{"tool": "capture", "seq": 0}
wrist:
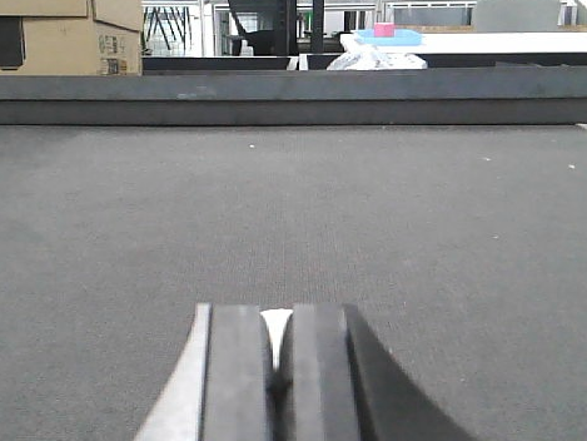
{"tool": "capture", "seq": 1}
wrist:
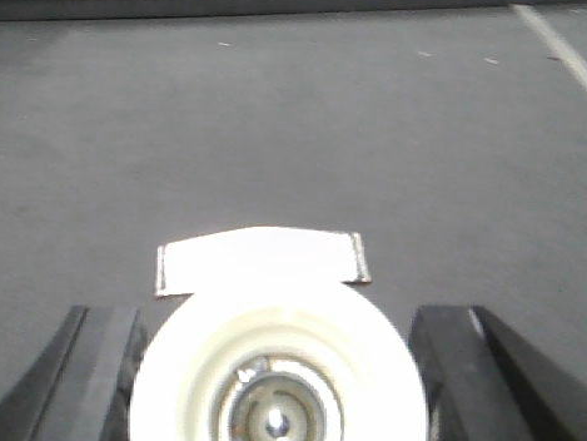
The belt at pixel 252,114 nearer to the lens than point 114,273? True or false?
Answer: false
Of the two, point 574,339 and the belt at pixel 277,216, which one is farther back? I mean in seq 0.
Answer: the belt at pixel 277,216
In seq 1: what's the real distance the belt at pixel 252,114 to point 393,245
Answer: 284 millimeters
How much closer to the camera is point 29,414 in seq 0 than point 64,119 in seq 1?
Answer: 428 millimeters
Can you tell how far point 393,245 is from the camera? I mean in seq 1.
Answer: 578 millimeters
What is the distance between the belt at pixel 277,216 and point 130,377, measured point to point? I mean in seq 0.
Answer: 259 millimeters
